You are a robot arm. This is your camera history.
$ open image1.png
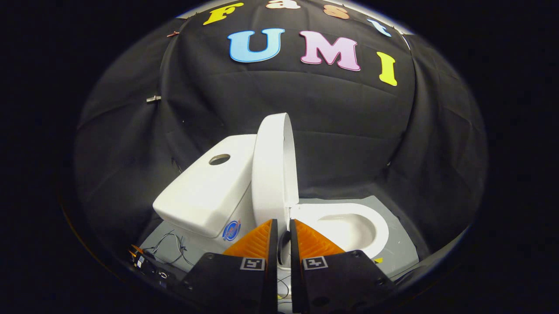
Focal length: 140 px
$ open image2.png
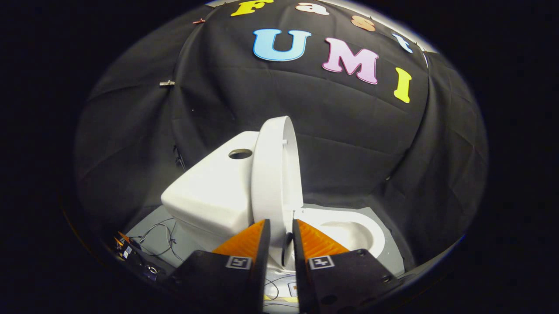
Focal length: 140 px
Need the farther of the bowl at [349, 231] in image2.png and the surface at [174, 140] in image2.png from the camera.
Comparing the surface at [174, 140] in image2.png and the bowl at [349, 231] in image2.png, the more distant object is the surface at [174, 140] in image2.png.
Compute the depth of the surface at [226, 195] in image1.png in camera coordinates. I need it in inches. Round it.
As far as I can tell, the surface at [226, 195] in image1.png is 8 in from the camera.
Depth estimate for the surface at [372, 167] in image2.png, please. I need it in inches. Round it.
From the lens, the surface at [372, 167] in image2.png is about 37 in away.
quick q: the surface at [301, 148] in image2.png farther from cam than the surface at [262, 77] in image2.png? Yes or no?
yes
